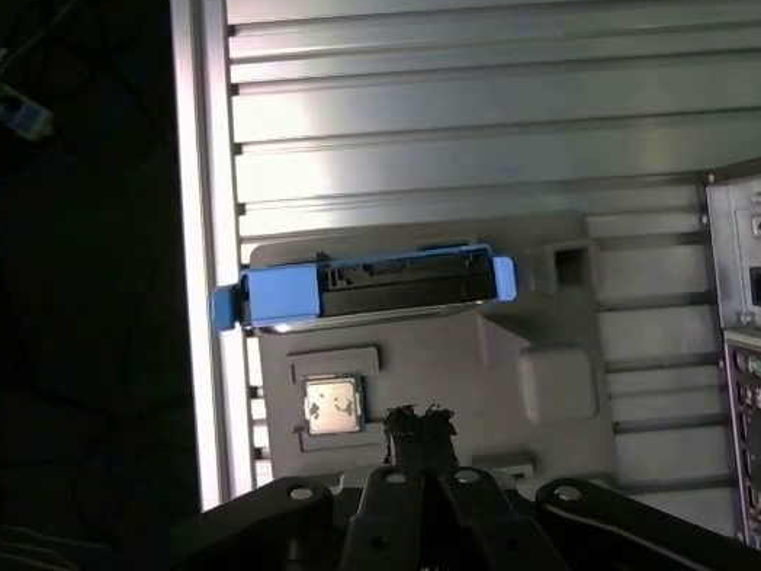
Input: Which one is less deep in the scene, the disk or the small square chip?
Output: The disk.
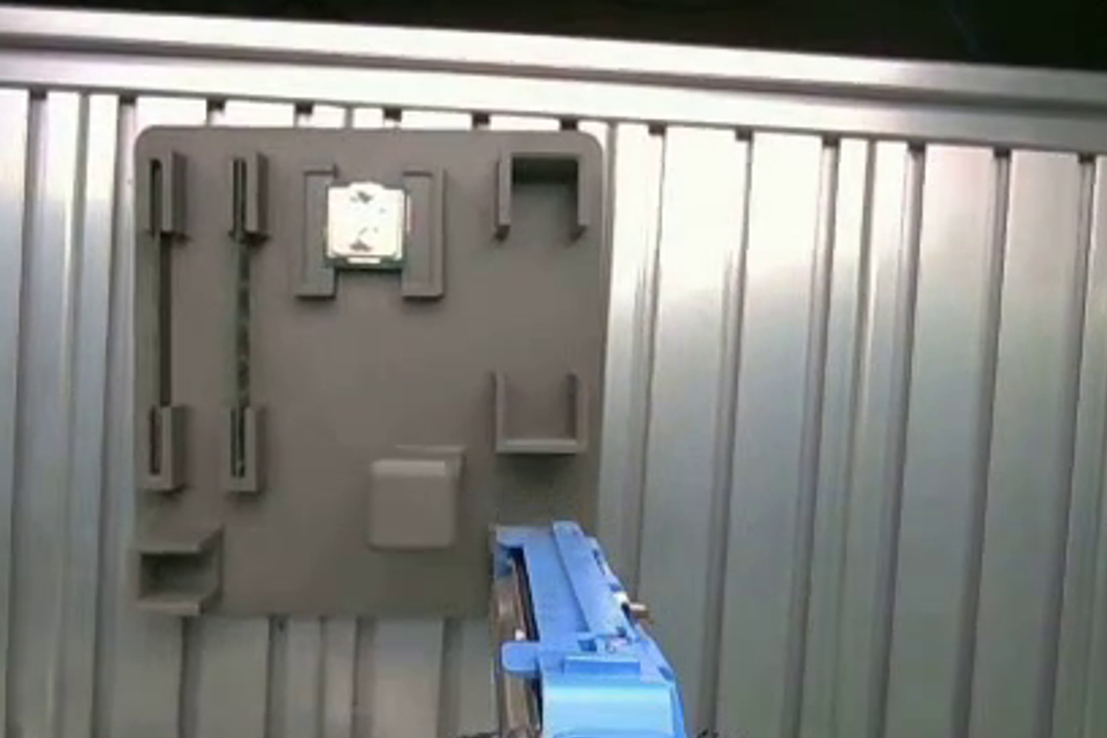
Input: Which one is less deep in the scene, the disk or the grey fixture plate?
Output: The disk.
